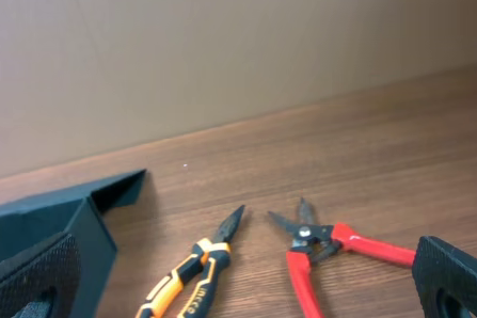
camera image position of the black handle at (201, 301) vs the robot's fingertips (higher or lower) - lower
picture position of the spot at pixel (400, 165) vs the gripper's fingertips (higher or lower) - higher
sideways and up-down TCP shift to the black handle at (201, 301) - 4.0cm left, then 18.0cm down
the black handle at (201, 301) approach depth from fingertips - 12.6cm
